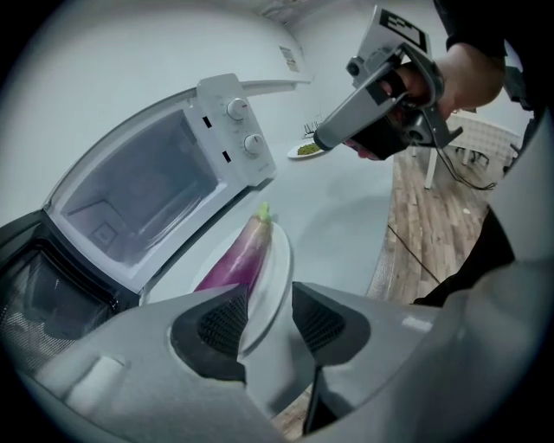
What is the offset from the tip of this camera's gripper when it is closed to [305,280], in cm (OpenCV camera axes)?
(2.4, 1.0, 1.7)

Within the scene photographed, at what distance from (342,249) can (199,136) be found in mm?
301

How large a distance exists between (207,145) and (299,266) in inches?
10.56

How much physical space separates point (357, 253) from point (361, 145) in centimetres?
12.1

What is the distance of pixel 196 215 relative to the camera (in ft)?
0.792

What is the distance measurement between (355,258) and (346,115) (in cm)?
13.5

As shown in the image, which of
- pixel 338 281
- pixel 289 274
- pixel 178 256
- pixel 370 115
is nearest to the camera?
pixel 370 115

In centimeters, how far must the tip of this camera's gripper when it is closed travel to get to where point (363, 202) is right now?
15.3

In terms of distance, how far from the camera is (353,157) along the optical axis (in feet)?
0.883

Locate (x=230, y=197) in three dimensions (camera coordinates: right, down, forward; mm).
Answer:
(-100, -50, 285)

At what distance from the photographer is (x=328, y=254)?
13.7 centimetres

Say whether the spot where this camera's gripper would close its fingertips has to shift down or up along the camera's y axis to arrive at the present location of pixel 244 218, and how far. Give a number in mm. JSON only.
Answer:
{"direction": "up", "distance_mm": 56}

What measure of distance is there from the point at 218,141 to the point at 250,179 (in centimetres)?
10.6

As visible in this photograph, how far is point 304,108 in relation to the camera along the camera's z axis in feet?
6.992

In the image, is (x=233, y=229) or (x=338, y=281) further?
(x=233, y=229)

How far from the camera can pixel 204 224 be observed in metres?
0.287

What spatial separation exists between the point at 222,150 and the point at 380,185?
0.993 feet

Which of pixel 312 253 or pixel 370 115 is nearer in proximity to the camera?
pixel 370 115

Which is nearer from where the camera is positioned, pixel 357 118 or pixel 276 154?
pixel 357 118

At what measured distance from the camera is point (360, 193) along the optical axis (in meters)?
0.181

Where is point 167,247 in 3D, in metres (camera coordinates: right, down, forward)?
(-0.207, 0.054, 0.208)

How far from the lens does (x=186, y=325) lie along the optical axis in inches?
1.45

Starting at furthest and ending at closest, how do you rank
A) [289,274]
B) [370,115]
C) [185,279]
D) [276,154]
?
[276,154] → [185,279] → [289,274] → [370,115]

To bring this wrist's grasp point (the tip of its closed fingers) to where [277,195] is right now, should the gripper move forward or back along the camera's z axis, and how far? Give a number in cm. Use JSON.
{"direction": "forward", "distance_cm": 15.8}

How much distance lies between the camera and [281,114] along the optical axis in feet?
5.888

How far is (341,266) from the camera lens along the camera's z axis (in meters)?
0.122

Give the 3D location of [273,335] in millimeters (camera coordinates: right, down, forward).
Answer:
(-2, 104, 95)
